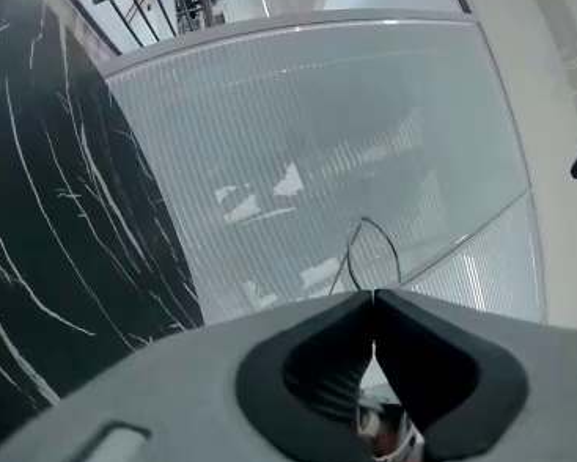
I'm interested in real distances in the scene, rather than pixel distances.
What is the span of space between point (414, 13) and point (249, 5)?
3.412 meters

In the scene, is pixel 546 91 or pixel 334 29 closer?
pixel 334 29

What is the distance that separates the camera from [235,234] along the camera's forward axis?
0.786 metres

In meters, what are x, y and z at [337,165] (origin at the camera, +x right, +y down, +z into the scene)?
(0.161, -0.223, 0.787)

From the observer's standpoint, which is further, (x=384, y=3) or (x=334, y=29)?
(x=384, y=3)

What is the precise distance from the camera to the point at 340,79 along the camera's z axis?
74.3 cm

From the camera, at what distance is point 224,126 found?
73.9cm

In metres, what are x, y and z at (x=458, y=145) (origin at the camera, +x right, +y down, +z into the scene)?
(0.749, -0.371, 0.825)

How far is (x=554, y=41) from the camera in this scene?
2.384 ft

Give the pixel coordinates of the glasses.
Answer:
(371, 250)

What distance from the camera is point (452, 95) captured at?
2.585 ft

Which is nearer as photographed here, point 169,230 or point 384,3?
point 169,230

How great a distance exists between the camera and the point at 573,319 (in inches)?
46.27

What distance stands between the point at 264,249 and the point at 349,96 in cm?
61.5

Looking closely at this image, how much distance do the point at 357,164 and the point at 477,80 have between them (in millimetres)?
874

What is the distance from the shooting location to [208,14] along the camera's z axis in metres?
1.742

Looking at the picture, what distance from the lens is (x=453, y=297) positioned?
0.929 meters

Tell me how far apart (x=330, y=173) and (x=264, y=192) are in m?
0.229
